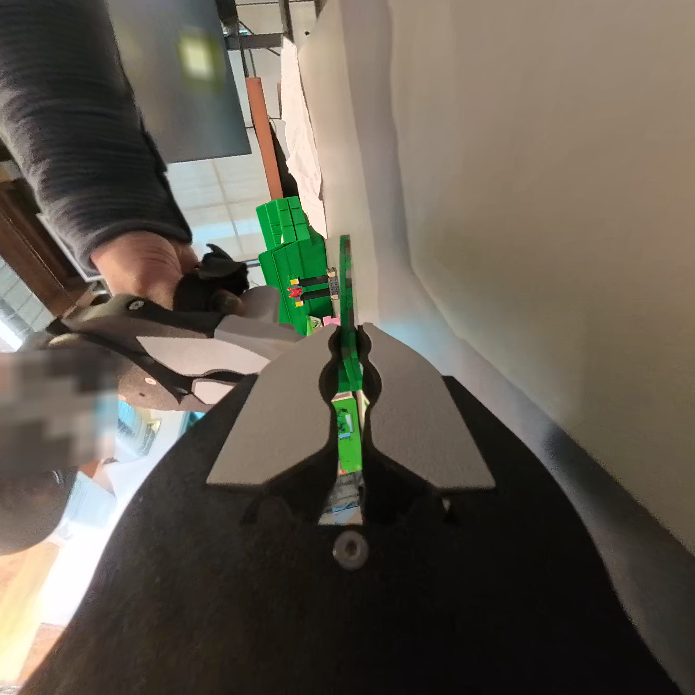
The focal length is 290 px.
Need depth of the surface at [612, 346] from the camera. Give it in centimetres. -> Roughly 6.2 centimetres from the viewpoint.
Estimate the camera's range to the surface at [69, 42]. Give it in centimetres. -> I'd estimate 15.3 centimetres.
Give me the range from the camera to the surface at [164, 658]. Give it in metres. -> About 0.039 metres.
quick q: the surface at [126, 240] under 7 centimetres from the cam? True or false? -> False
